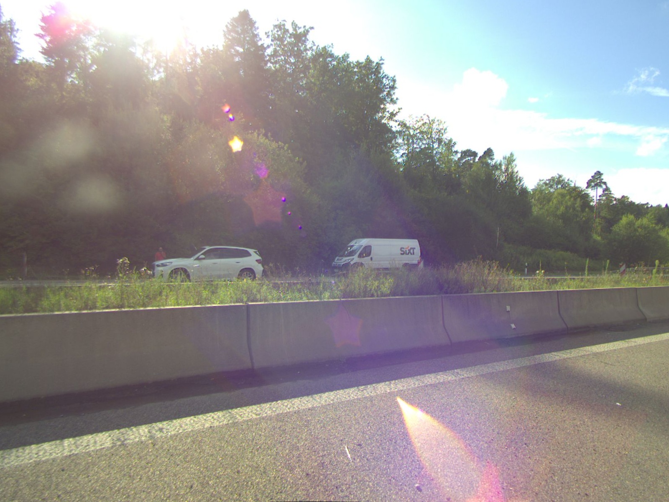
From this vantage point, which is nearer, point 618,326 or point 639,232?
point 618,326

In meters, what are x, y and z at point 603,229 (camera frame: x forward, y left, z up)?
(61.42, -38.87, 2.97)

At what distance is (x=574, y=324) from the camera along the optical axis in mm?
9096

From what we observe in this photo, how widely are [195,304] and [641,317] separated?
439 inches

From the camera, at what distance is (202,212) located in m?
27.9

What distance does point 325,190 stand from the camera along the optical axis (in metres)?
33.1

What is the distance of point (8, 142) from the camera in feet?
71.4

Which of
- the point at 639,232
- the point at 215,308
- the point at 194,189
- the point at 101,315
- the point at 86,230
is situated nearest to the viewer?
the point at 101,315

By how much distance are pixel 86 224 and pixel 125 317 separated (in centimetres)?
2053

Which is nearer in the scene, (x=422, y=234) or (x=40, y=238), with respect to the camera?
(x=40, y=238)

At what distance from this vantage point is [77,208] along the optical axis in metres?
20.8

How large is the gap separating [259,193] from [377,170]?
11315mm

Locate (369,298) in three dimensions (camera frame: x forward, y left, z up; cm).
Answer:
(637, -54, -70)

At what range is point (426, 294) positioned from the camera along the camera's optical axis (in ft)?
23.0

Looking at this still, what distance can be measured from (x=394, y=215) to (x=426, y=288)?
28.6 metres

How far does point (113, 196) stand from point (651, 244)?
64566mm

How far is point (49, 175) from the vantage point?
22.8 meters

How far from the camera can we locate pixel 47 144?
1132 inches

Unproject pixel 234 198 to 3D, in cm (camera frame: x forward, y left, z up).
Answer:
(2605, 640, 320)

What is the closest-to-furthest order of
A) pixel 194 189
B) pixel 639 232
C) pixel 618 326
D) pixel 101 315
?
1. pixel 101 315
2. pixel 618 326
3. pixel 194 189
4. pixel 639 232

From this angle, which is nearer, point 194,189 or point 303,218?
point 194,189

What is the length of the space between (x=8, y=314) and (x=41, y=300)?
15.6 inches

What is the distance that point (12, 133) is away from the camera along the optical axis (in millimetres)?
21970
